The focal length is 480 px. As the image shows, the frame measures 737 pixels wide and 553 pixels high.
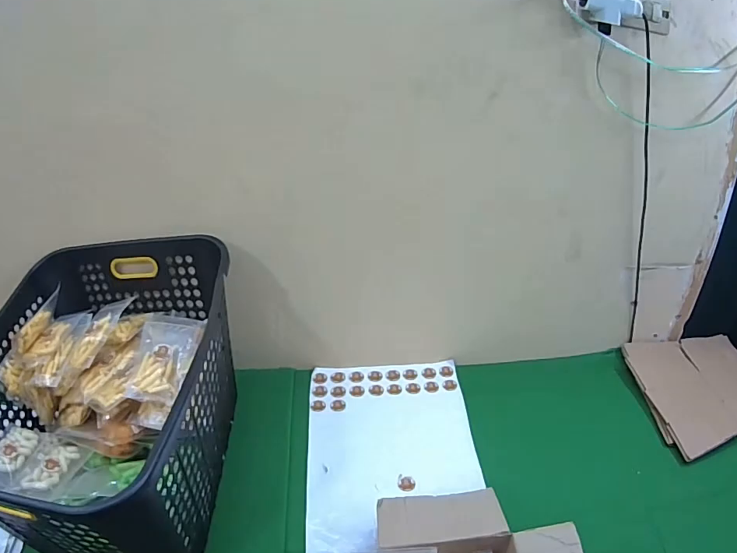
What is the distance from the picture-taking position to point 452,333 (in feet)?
3.340

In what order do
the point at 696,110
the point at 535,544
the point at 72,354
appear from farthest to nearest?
the point at 696,110 > the point at 72,354 > the point at 535,544

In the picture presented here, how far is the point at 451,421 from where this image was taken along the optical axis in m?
0.916

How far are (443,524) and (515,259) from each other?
52.3 centimetres

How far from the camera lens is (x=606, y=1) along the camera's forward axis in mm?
590

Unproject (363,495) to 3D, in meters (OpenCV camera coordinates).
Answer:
(-0.003, 0.381, 0.770)

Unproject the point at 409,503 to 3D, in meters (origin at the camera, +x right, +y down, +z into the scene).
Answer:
(0.068, 0.351, 0.680)

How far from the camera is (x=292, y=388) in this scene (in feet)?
3.241

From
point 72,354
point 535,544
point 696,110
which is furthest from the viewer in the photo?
point 696,110

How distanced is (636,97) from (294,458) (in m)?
0.910

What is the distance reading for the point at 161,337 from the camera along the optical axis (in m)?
0.734

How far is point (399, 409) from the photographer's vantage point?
950 millimetres

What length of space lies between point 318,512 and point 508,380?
1.668ft

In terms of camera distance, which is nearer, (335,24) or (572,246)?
(335,24)

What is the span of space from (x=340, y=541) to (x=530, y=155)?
28.72 inches

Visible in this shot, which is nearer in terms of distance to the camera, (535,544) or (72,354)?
(535,544)

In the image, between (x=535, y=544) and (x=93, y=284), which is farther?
(x=93, y=284)

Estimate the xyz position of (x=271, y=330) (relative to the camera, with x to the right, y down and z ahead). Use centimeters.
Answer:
(-20.0, 11.2, 97.1)

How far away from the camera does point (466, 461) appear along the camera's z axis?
0.829 meters

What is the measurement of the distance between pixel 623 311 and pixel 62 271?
4.004 feet

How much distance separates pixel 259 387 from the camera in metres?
0.975

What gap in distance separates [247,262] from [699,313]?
114.1 centimetres

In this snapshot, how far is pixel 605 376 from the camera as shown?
992 mm
